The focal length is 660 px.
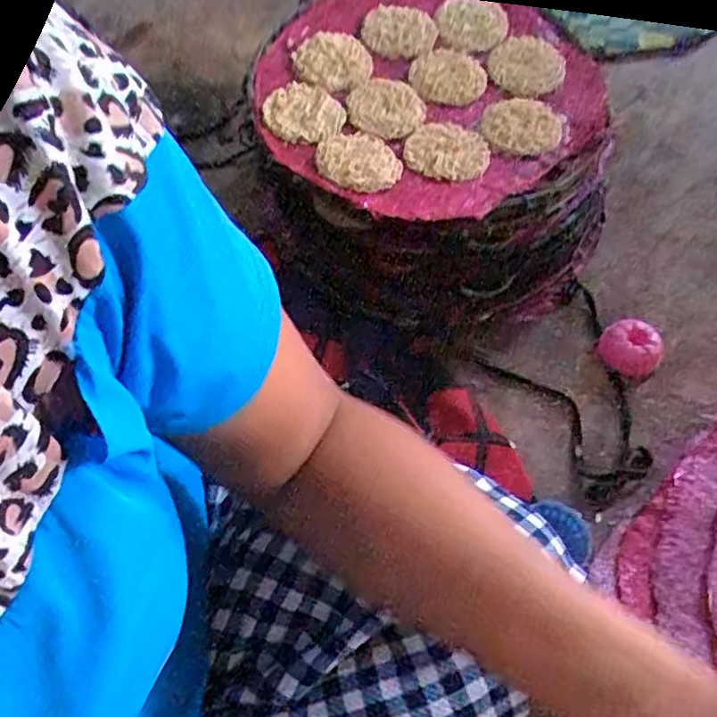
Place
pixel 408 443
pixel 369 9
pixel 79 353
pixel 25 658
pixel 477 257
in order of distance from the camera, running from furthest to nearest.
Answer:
1. pixel 369 9
2. pixel 477 257
3. pixel 408 443
4. pixel 25 658
5. pixel 79 353

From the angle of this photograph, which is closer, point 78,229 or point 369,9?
point 78,229

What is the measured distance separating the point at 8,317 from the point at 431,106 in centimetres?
51.6

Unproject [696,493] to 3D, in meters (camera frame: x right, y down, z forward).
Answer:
(0.302, 0.120, 0.587)

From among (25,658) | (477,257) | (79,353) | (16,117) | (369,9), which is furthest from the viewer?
(369,9)

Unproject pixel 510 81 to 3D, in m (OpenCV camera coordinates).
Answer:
(0.151, -0.275, 0.654)

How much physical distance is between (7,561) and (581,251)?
655 millimetres

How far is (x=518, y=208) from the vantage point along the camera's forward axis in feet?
1.897

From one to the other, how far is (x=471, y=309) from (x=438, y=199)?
122mm

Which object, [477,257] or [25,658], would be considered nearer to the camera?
[25,658]

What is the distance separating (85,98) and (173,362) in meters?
0.092

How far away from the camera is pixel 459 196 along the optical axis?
56.2 cm

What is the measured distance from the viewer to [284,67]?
63.9cm

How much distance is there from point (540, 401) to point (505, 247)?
0.502ft

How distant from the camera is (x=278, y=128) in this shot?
1.977 ft

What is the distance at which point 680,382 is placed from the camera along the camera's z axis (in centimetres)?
63.9

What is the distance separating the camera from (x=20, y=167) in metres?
0.180

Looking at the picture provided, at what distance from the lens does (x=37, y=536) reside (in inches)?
8.58

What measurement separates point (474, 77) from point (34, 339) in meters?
0.550

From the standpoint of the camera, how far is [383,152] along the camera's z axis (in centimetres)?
59.3

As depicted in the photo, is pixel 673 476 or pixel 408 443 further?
pixel 673 476

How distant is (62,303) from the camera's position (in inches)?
7.64

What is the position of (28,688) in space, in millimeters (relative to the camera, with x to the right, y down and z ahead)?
(-114, 115, 229)
